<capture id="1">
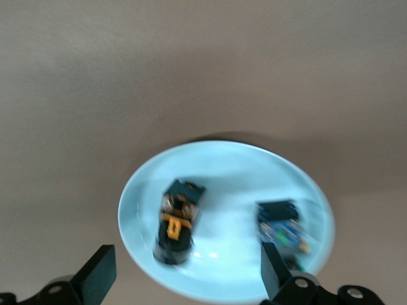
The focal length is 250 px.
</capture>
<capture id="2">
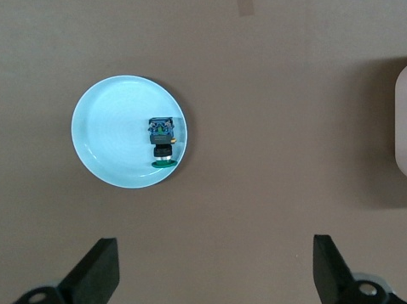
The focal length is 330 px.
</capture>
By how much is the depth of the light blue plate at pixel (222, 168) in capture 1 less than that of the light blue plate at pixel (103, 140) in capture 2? 33.4cm
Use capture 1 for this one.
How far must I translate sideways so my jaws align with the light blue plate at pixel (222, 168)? Right: 2.5cm
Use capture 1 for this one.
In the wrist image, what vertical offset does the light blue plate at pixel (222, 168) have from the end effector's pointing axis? Up: 4.8cm
